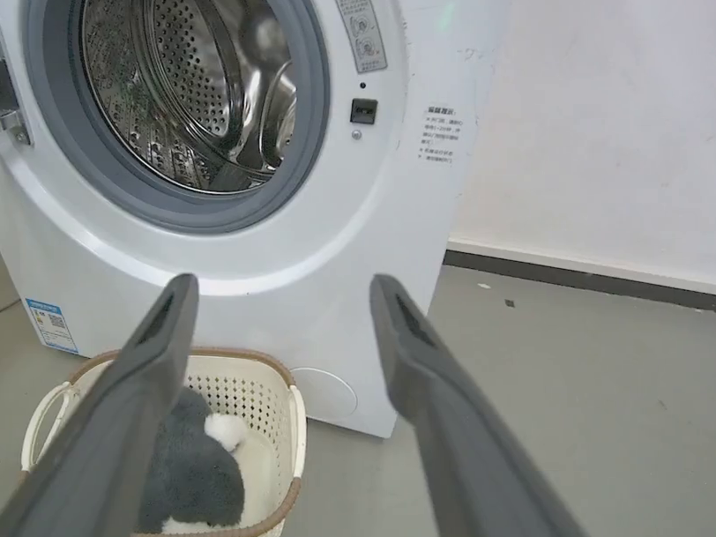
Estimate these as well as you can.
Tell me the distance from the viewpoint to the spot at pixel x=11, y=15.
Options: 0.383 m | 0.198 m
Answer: 0.383 m
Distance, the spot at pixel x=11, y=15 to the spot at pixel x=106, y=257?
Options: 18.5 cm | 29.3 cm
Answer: 29.3 cm
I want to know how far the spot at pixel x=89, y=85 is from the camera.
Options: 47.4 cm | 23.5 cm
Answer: 47.4 cm
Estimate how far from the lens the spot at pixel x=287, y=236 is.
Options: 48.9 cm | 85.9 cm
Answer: 48.9 cm
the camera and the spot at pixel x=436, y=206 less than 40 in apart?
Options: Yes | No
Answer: Yes
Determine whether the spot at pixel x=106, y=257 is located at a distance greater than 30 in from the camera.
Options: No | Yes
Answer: No
